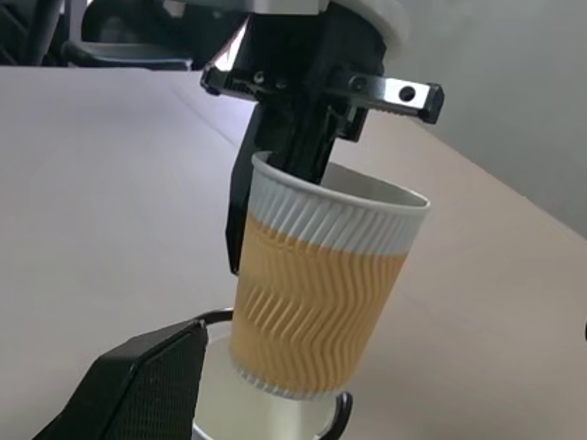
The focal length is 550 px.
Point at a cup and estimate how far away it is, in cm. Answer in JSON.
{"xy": [327, 245], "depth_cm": 19.5}
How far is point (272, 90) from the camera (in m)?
0.213
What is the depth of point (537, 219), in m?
0.817
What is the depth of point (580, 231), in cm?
87.8
